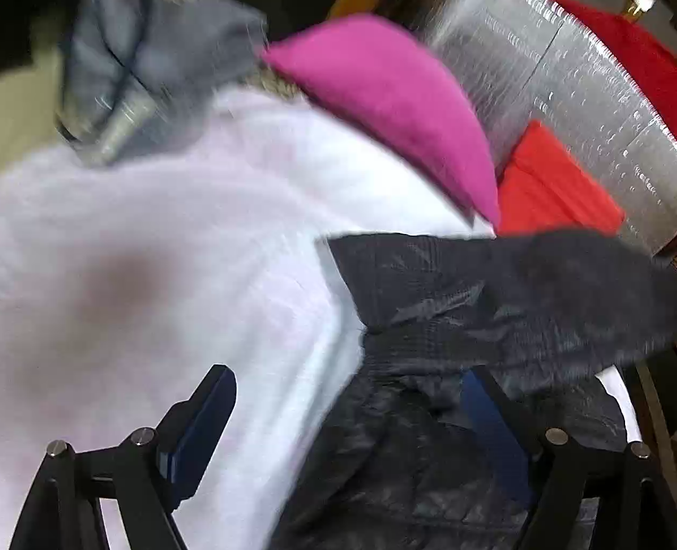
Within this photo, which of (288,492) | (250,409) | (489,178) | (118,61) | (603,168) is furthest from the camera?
(603,168)

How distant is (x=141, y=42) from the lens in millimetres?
246

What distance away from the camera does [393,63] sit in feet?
1.21

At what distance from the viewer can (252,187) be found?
386 mm

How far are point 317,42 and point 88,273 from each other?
0.37 metres

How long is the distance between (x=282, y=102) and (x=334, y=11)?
13.02 inches

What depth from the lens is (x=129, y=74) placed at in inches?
9.53

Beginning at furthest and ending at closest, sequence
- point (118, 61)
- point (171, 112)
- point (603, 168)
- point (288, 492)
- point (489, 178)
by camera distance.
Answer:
1. point (603, 168)
2. point (489, 178)
3. point (171, 112)
4. point (118, 61)
5. point (288, 492)

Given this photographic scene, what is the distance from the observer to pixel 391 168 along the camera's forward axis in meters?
0.42

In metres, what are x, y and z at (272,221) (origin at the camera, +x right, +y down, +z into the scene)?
(-0.071, -0.058, 0.351)

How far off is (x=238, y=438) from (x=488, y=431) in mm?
156

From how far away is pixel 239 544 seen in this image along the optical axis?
136 millimetres

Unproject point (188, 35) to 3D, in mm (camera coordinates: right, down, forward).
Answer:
(-180, -285, 286)

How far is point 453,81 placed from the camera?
1.646ft

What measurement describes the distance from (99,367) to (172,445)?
0.508 feet

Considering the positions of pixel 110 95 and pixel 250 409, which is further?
pixel 110 95

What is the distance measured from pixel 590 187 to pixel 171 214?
2.944 feet

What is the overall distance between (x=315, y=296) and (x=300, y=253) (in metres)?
0.06

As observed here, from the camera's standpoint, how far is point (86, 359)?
0.544 ft

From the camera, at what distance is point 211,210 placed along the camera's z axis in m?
0.32

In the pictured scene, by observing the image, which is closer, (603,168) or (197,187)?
(197,187)

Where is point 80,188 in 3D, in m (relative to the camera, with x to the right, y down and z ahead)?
(-0.262, -0.088, 0.250)

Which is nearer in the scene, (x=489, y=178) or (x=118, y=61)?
(x=118, y=61)
